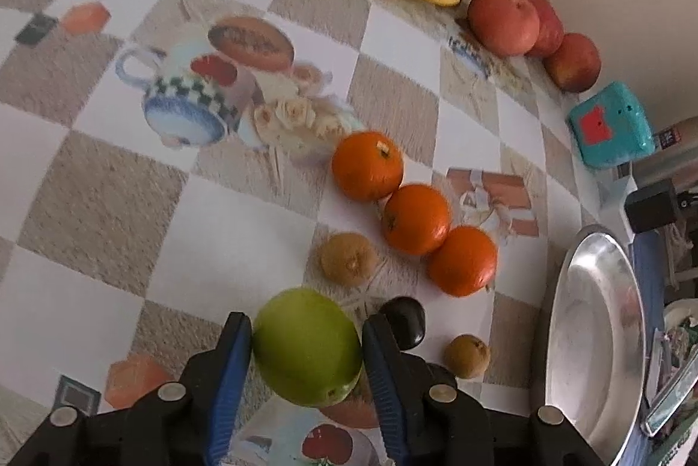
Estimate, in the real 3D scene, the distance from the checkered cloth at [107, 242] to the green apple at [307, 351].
98 millimetres
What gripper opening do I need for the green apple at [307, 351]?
34 millimetres
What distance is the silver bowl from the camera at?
252 millimetres
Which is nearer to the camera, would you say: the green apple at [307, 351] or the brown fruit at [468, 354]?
The green apple
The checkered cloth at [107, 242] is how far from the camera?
145 millimetres
